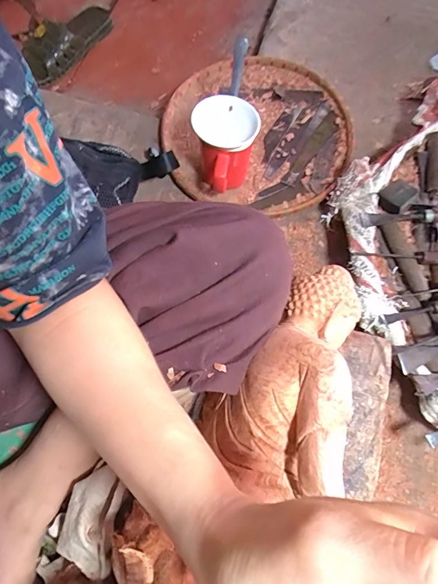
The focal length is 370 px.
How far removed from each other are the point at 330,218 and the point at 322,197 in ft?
0.163

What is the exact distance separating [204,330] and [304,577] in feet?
0.635

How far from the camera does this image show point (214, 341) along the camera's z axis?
11.40 inches

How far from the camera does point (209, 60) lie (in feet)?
2.458

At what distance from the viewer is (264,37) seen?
74.9 cm

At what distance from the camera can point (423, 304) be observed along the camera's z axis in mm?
446

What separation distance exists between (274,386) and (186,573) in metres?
0.129

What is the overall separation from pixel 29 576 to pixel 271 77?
2.597 feet

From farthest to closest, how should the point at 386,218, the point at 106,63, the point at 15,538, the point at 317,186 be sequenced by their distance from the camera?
1. the point at 106,63
2. the point at 317,186
3. the point at 386,218
4. the point at 15,538

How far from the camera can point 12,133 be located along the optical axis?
0.645ft

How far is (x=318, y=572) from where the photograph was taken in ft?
0.340

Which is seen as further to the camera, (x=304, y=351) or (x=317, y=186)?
(x=317, y=186)

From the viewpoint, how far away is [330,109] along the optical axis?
2.187 feet

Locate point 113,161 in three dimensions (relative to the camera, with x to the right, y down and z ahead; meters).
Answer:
(-0.147, -0.182, 0.512)

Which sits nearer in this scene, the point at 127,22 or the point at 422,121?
the point at 422,121

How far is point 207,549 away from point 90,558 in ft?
0.843

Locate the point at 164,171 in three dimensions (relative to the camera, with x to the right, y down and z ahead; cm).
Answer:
(-8.3, -18.2, 55.5)

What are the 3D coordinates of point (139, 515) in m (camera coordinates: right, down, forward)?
(-0.060, 0.170, 0.278)

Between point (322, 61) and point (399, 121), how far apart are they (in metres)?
0.198

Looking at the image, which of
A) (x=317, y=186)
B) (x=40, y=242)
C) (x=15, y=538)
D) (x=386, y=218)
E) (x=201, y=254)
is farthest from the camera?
(x=317, y=186)

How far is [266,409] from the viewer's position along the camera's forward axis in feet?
0.911

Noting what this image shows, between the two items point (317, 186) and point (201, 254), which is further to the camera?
point (317, 186)

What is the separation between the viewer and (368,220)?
475 mm
